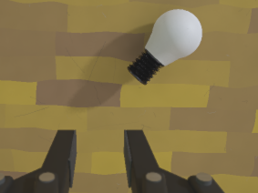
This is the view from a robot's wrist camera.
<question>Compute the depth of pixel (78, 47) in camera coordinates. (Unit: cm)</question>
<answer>~16.8 centimeters</answer>
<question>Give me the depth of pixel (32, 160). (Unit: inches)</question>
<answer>~7.4 inches</answer>
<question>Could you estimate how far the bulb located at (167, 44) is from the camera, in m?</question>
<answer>~0.150 meters</answer>
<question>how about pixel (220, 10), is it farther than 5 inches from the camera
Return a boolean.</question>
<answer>true</answer>
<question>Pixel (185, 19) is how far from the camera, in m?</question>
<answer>~0.147 meters</answer>
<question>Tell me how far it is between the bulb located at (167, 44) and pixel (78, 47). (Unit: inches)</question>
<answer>~1.9 inches</answer>
